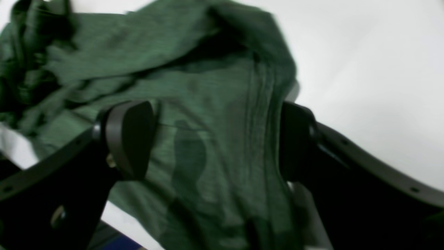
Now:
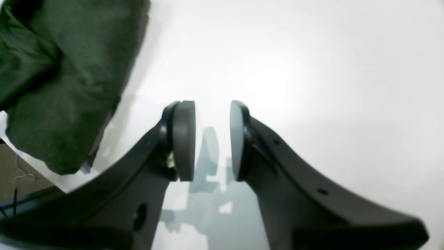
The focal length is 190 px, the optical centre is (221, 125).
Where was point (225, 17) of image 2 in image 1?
out of view
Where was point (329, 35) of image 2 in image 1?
out of view
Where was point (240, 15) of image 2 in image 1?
out of view
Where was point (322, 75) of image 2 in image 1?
out of view
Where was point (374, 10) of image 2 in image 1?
out of view
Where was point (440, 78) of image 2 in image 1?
out of view
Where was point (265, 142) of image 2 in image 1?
on the gripper
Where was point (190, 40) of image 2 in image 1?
out of view
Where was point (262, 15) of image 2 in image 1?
out of view
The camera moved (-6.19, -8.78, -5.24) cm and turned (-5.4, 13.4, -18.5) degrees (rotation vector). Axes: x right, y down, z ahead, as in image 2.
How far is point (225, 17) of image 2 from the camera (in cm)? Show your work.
Match in image 1: out of view, so can't triangulate
Depth ≈ 18.0 cm
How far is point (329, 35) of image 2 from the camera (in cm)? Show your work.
Match in image 1: out of view, so can't triangulate
Depth ≈ 16.1 cm
